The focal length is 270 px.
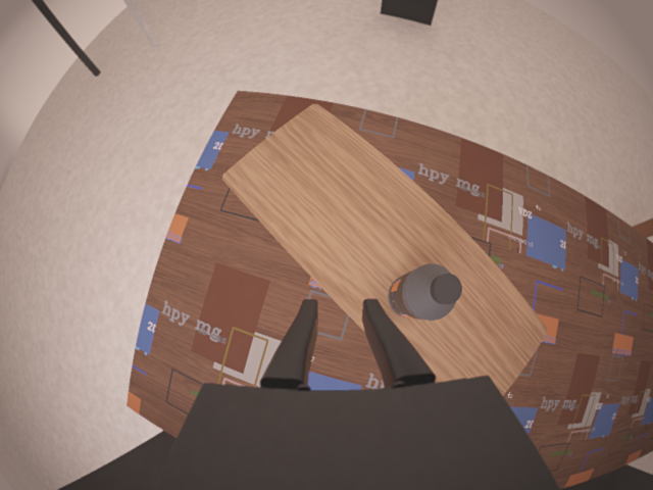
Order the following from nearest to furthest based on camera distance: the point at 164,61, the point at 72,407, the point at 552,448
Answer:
1. the point at 552,448
2. the point at 72,407
3. the point at 164,61

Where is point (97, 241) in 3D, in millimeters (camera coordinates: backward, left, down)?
(-1289, 1465, -23)

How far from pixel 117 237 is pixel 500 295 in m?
1.798

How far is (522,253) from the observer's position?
1.273 feet

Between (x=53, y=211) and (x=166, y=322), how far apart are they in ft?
7.301

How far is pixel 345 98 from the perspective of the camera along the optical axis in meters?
1.430

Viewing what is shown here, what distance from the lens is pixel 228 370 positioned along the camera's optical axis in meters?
0.365

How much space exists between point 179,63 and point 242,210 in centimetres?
214.6

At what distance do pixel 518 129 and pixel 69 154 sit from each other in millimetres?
3530

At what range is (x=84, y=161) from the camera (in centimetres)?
145.6

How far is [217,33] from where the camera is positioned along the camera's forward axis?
169.7 centimetres

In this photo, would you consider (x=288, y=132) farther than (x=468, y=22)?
No

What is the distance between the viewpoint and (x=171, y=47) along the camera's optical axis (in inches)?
67.14

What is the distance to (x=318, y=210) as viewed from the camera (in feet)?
1.368

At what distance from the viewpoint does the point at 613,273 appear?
0.365 meters

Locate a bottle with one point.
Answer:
[424, 293]

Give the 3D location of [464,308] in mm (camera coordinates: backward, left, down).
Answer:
(-373, -214, 99)
